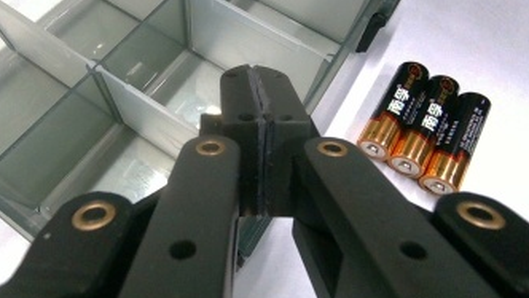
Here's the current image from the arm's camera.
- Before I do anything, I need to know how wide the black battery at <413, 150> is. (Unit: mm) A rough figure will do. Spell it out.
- Twelve millimetres.
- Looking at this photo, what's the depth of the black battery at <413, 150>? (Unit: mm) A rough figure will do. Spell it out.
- One hundred thirty-nine millimetres.
